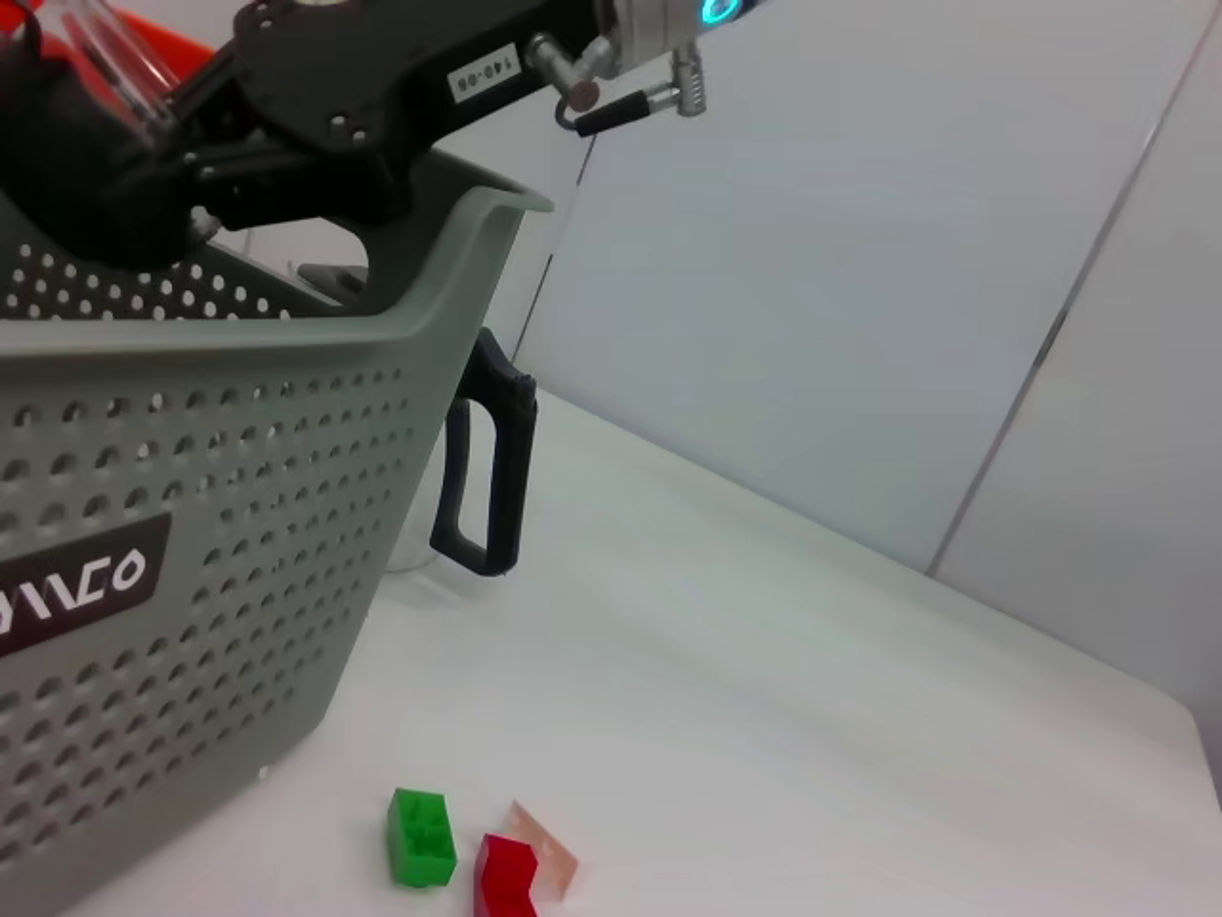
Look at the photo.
Operator: To slide the block at pixel 417,822 away from the centre of the photo, which side of it should you push on, left or right?
Robot: right
Operator: If you crop this photo a little at a time from the top edge, which of the black handle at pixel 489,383 or the block at pixel 417,822 gets cut off first?
Robot: the black handle
Operator: After rotating the image 180 degrees, would the block at pixel 417,822 be shown lower than the black handle?
Robot: no
